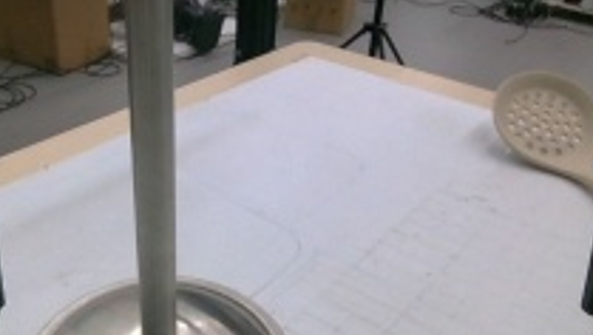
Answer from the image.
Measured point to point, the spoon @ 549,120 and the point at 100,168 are 16.2 inches apart.
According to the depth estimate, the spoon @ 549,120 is 23.5 inches from the camera.
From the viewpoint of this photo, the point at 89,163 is 20.5 inches away.
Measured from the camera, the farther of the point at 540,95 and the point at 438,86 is the point at 438,86.
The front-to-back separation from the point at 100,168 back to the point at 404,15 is 111.0 inches.
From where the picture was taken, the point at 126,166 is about 20.6 inches away.
